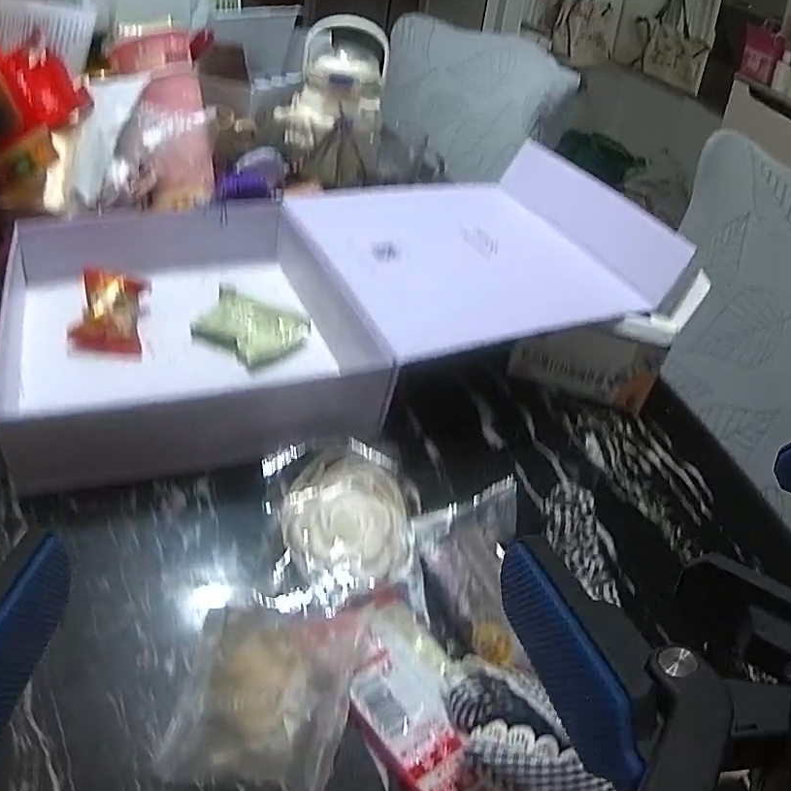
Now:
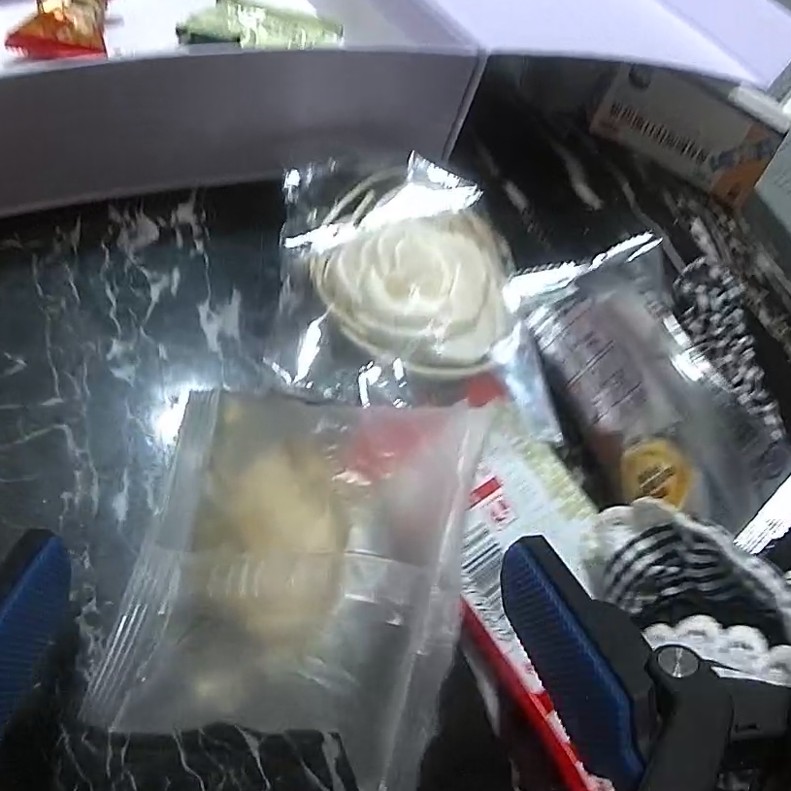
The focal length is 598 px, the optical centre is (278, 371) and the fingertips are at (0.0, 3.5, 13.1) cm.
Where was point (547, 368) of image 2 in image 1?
[428, 581]
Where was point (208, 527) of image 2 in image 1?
[218, 676]
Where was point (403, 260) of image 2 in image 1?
[335, 521]
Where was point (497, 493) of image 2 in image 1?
[386, 657]
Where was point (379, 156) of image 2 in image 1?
[328, 440]
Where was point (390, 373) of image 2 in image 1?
[323, 591]
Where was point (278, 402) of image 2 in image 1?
[258, 611]
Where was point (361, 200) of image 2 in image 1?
[315, 473]
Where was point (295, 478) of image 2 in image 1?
[266, 650]
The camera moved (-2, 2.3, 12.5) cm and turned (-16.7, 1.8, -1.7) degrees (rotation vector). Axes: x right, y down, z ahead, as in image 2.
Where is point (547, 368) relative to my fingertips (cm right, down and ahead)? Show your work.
In image 1: (428, 581)
Lens distortion: large, but it mostly cancels out here
Corrected for the turn = (428, 581) rotated by (16.7, -1.8, 1.7) degrees = (397, 402)
Disparity in x = 397 - 547 = -150 px
Pixels from centre = 397 - 278 = 119 px
Depth = (focal length * move right - pixels from centre * move ahead) / disparity = (598 * (-2) - 119 * 12.5) / (-150) = (-1196 - 1487.5) / (-150) = -2683.5 / (-150) = 17.9 cm
Right of the camera ≈ 8.7 cm
Down from the camera ≈ -0.1 cm
From the fingertips = (right, down, depth) - fingertips = (8.7, -0.1, 17.9) - (0.0, 3.5, 13.1) = (8.7, -3.6, 4.8) cm
Would the fingertips close on that exact spot? no
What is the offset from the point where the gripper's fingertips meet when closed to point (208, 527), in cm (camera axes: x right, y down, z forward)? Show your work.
In image 1: (218, 676)
Lens distortion: too large to triangulate
Estimated depth ≈ 13.7 cm
Right of the camera ≈ -1.7 cm
Down from the camera ≈ 3.7 cm
From the fingertips = (right, down, depth) - fingertips = (-1.7, 3.7, 13.7) - (0.0, 3.5, 13.1) = (-1.7, 0.2, 0.6) cm
Would the fingertips close on that exact spot? maybe
